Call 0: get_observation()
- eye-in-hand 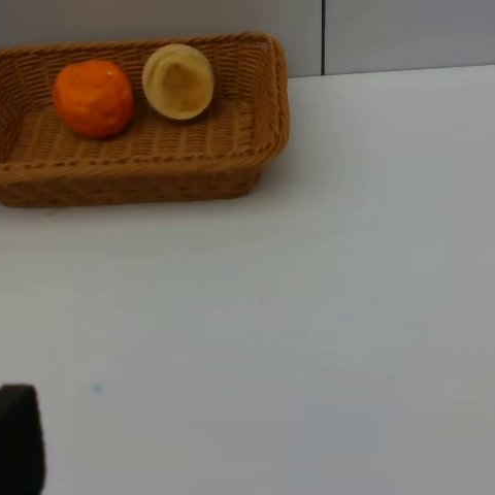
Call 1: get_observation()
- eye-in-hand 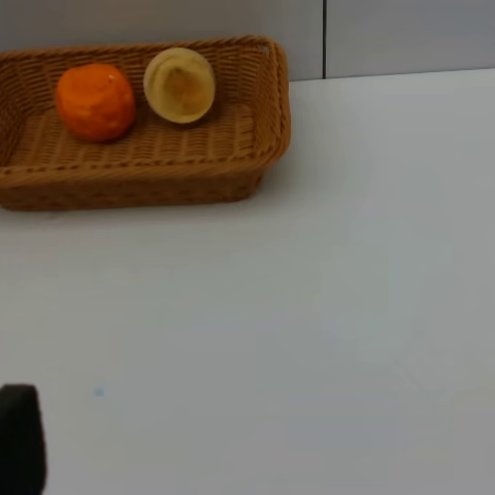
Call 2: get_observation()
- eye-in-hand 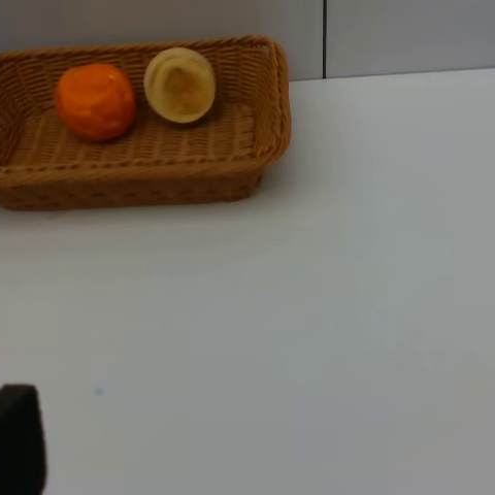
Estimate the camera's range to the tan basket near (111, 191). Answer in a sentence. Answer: The estimated depth of the tan basket near (111, 191) from the camera is 511mm.
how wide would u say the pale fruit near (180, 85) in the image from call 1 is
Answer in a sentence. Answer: The real width of the pale fruit near (180, 85) in the image from call 1 is roughly 63mm.
